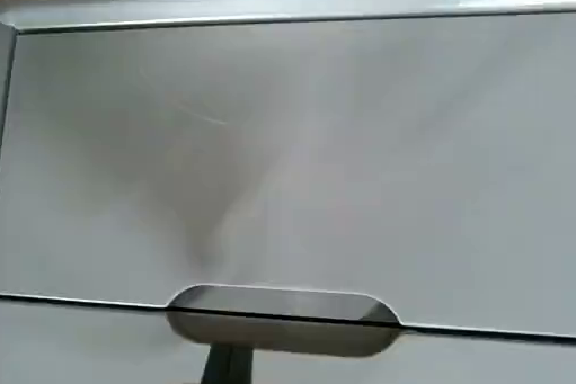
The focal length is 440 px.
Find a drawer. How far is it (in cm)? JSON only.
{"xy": [418, 166], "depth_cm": 20.0}
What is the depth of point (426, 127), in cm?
20.1
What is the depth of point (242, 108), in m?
0.218
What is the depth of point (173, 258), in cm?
21.3
